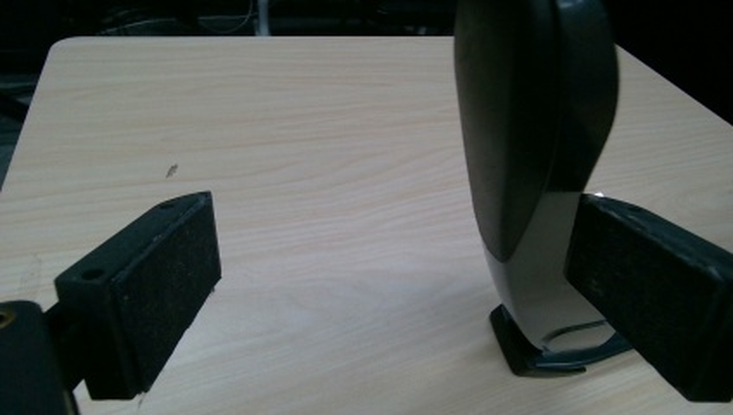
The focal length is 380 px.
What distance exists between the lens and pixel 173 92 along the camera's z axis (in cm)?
36.0

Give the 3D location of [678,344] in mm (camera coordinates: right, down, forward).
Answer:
(57, 25, 67)

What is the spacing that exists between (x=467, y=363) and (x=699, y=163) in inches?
16.13

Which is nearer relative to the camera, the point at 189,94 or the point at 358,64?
the point at 189,94

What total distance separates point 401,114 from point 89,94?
29.7 cm

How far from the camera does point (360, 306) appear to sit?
25.0 cm

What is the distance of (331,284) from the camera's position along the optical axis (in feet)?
0.84

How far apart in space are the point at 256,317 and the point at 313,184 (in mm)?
121

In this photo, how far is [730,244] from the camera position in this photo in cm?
35.1

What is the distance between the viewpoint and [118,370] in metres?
0.06

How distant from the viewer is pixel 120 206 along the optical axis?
27.0 centimetres

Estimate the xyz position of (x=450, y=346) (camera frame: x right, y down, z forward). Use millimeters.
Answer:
(56, 91, 242)

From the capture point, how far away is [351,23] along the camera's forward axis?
54.00 inches

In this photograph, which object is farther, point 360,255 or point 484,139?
point 360,255

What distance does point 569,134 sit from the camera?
71 mm

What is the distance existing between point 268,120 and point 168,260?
300 millimetres

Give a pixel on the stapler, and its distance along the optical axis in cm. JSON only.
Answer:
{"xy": [536, 173], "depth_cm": 7.2}

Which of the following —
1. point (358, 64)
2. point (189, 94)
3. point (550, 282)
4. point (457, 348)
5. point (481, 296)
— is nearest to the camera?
point (550, 282)
